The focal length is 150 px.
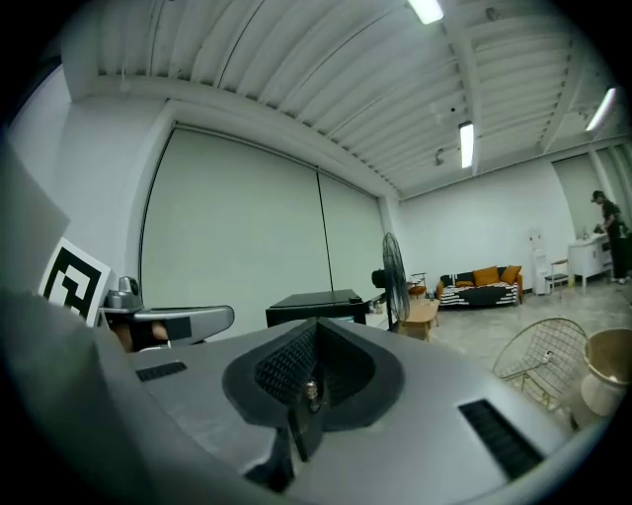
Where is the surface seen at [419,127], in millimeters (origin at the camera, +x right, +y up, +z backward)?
(1427, 1698, -1539)

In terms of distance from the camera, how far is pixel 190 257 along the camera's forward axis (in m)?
0.89

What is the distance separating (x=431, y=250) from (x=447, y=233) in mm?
551

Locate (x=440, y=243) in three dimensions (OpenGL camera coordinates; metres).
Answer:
(2.812, 0.089, -2.879)

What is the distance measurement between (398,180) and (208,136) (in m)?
3.49

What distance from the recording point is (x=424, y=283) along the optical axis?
292.3 cm

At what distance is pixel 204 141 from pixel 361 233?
2.40 metres

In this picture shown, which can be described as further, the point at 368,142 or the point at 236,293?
the point at 368,142

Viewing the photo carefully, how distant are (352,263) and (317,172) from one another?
4.622ft

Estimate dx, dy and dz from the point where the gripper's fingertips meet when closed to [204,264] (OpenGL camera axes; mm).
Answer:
(-838, -80, -845)

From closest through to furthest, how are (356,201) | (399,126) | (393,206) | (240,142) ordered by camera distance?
(240,142), (399,126), (356,201), (393,206)

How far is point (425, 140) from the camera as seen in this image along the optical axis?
176.7 cm

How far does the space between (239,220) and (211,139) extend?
928 millimetres

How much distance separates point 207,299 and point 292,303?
0.74m

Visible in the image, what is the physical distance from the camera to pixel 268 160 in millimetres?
1509

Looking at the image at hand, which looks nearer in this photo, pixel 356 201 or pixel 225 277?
pixel 225 277

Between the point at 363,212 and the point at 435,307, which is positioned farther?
the point at 363,212

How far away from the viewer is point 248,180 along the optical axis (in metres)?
1.31

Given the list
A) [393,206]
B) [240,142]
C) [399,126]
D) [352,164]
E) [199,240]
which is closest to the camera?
[199,240]

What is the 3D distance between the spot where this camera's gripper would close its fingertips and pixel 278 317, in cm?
52.3

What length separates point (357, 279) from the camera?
2.09 m

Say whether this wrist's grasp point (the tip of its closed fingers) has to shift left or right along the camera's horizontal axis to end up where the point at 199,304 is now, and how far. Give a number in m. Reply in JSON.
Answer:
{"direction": "left", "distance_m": 0.842}

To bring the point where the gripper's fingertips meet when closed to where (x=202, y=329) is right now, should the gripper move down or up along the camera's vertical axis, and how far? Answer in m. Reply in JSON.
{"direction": "down", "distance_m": 0.048}

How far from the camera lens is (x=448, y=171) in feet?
8.01

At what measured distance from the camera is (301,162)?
5.973ft

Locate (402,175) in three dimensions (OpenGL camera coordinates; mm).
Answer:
(1796, 1547, -2783)

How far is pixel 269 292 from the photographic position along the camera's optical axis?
1234 millimetres
